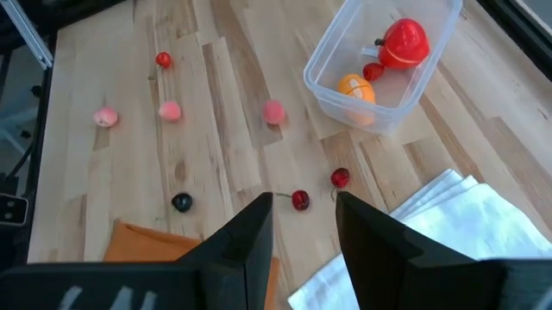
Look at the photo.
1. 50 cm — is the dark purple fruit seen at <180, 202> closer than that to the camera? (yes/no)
Yes
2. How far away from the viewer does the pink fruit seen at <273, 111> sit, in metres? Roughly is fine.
0.37 m
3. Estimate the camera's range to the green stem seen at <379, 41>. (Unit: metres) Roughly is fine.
0.35 m
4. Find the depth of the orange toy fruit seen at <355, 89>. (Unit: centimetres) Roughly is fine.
34 cm
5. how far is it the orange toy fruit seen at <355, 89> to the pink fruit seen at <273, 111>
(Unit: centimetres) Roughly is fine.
11 cm
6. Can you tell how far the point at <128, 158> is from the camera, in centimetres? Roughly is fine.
42 cm
